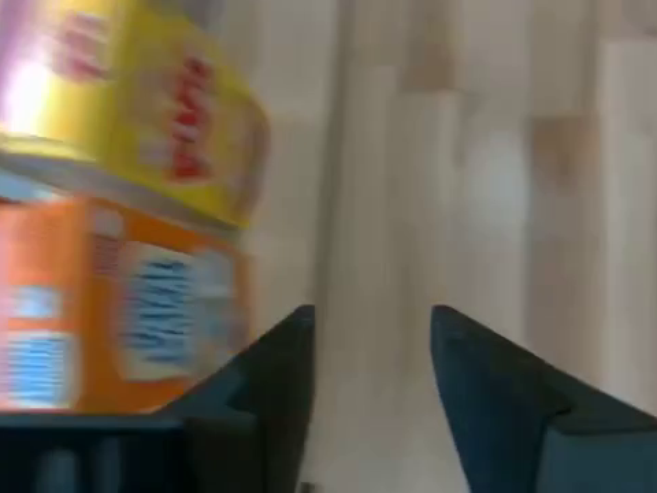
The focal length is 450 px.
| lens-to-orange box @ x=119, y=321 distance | 14.3 centimeters |
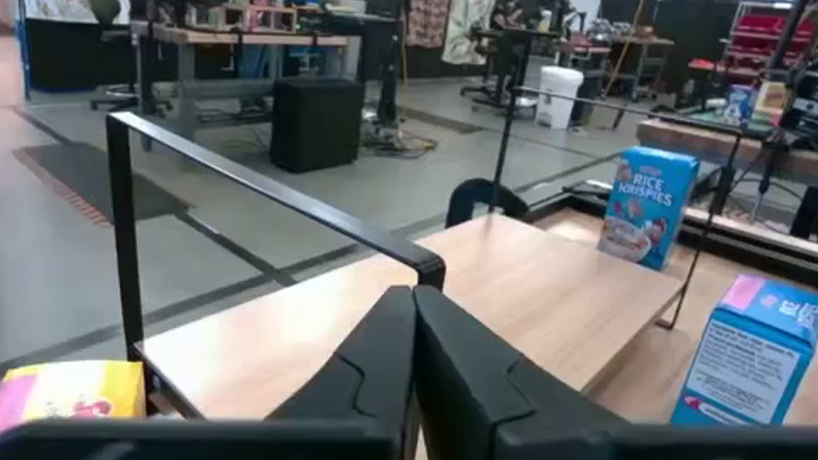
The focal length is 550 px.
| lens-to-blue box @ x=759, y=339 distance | 25.9 centimeters |
